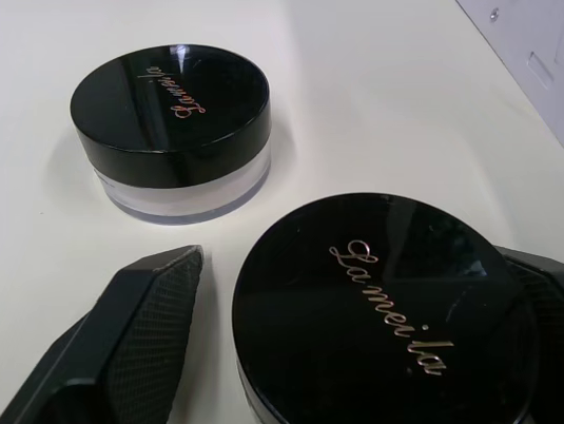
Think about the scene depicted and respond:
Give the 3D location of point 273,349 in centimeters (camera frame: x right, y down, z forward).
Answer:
(-0.1, 2.2, 6.5)

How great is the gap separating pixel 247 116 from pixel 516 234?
0.263ft

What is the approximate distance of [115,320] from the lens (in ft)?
0.203

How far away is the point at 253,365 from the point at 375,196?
0.043 m

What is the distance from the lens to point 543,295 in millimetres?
69

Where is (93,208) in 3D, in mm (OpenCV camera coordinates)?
(-55, -1, 124)

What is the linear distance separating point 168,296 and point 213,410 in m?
0.027

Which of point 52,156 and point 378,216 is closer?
point 378,216

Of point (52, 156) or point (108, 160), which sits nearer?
point (108, 160)

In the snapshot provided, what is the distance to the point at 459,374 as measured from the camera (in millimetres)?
60

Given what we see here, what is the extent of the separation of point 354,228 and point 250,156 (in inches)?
1.66

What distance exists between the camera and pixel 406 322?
6.6cm

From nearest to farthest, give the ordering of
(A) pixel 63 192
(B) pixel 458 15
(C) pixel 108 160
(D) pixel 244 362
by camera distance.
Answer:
(D) pixel 244 362 → (C) pixel 108 160 → (A) pixel 63 192 → (B) pixel 458 15

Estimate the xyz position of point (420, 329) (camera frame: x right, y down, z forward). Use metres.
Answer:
(0.022, 0.019, 0.065)

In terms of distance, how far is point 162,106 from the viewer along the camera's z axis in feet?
0.344

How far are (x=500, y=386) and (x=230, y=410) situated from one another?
52 mm

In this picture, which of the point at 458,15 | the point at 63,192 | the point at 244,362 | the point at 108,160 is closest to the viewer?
the point at 244,362

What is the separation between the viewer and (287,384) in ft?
0.201

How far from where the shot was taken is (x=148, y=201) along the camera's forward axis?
0.109 m

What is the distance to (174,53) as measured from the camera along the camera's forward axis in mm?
117

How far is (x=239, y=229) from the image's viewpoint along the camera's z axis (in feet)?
0.381
